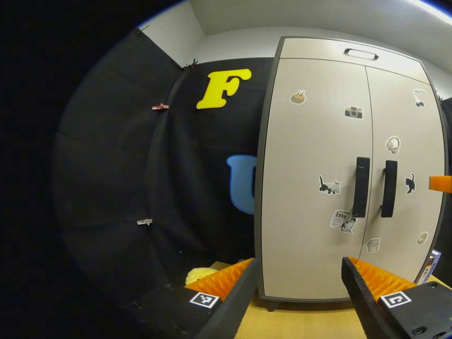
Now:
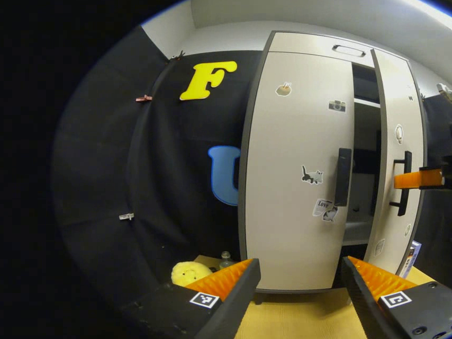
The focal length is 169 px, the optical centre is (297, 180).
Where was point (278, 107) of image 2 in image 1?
[293, 115]
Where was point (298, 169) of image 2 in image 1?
[315, 179]
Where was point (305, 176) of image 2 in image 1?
[322, 187]
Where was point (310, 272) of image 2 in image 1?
[326, 282]
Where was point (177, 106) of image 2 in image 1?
[194, 114]
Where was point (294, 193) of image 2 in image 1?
[311, 203]
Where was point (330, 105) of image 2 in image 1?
[346, 112]
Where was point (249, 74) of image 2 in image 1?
[264, 82]
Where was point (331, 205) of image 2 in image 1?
[349, 216]
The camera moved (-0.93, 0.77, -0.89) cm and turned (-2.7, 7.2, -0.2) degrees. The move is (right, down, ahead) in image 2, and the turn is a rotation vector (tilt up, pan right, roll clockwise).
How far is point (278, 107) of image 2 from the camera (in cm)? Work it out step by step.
Same point in image 1: (293, 115)
Lens distortion: too large to triangulate
Estimated depth ≈ 37.5 cm
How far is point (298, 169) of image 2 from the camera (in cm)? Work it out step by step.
Same point in image 1: (315, 179)
Lens distortion: small
With the camera's turn undone = (315, 179) rotated by (2.7, -7.2, 0.2) degrees = (294, 171)
Disparity in x = 294 − 298 = -4 px, too small to triangulate
Estimated depth ≈ 39.6 cm
